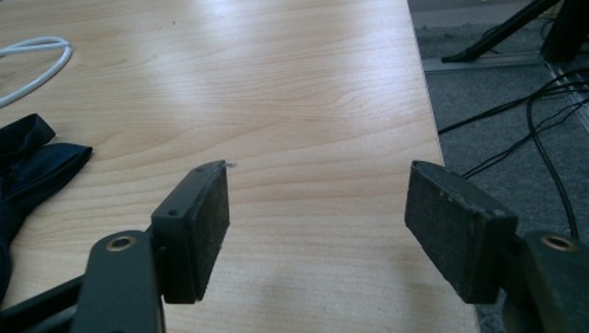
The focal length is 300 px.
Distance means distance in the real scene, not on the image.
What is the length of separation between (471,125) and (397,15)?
96.9cm

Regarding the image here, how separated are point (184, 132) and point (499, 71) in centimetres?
136.8

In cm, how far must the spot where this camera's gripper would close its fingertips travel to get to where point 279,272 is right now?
4.2

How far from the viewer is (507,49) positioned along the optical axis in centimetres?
124.9

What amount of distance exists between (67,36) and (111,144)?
0.783 ft

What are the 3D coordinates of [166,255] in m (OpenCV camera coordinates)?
(-0.030, 0.021, 0.070)

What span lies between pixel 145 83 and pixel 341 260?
0.687ft

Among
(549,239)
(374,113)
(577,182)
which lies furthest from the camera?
(577,182)

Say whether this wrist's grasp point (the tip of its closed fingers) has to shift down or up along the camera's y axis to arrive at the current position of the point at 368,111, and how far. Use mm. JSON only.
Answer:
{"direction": "up", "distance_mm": 38}

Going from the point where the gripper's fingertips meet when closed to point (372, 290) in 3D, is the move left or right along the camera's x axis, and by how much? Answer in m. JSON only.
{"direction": "right", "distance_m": 0.021}

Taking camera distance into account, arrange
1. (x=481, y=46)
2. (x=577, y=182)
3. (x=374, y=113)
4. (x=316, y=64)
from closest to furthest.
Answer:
(x=374, y=113) → (x=316, y=64) → (x=577, y=182) → (x=481, y=46)

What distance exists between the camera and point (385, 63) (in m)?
0.20

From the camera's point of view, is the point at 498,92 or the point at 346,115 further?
the point at 498,92

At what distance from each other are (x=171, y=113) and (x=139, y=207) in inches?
3.00

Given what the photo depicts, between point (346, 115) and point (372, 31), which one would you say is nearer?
point (346, 115)

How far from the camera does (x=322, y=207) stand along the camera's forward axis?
140 mm

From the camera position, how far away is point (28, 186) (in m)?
0.17

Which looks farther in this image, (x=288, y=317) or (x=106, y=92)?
(x=106, y=92)

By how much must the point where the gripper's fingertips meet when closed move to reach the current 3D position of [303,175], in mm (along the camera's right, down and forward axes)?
(-4, -2, 42)

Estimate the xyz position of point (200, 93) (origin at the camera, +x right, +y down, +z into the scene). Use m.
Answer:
(-0.067, -0.052, 0.217)

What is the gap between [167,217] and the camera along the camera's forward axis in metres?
0.07

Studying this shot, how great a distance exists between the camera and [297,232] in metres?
0.14

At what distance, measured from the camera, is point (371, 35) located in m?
0.23

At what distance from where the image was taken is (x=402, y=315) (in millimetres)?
107

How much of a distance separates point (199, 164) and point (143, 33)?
0.702 ft

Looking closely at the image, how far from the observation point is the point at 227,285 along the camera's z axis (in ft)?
0.41

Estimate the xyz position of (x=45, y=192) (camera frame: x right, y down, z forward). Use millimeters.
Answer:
(-143, 15, 173)
